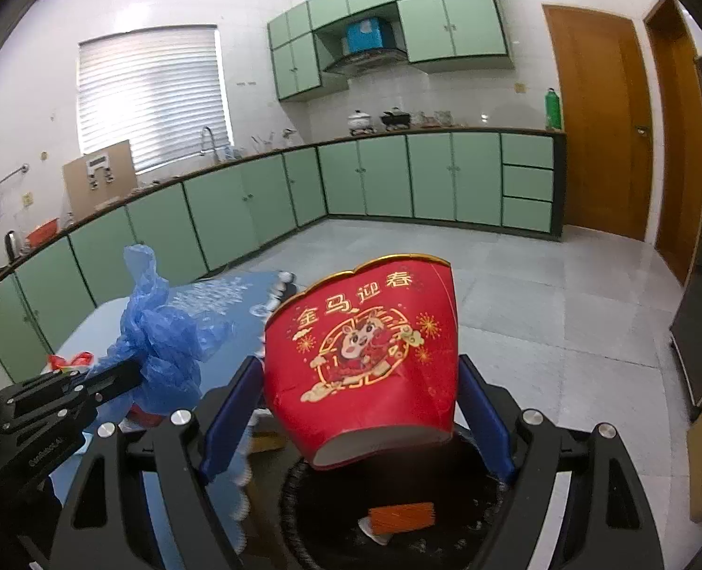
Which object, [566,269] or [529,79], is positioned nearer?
[566,269]

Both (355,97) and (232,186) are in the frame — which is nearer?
(232,186)

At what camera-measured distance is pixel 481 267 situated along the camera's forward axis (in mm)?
1473

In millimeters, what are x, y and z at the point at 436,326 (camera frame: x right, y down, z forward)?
(31, 15, 99)

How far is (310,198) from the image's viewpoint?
8.430 ft

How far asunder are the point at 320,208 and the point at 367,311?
271.9 cm

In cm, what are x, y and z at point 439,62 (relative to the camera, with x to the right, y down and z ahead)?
(66.1, -169.5, 161.9)

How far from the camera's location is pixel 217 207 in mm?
1847

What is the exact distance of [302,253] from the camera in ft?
6.75

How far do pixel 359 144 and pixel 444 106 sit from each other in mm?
854

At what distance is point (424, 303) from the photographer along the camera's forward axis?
4.09 inches

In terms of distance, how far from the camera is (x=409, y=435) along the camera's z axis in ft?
0.25

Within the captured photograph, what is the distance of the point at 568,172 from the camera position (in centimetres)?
170.0

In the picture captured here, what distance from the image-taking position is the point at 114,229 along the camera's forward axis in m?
1.27

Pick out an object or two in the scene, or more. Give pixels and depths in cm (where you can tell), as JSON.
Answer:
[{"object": "round black bin", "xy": [404, 533]}, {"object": "cartoon animal", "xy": [362, 350], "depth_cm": 9.3}]

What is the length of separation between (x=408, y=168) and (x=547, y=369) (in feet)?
5.83

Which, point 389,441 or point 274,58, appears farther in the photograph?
point 274,58

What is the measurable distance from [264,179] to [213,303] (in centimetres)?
190.6
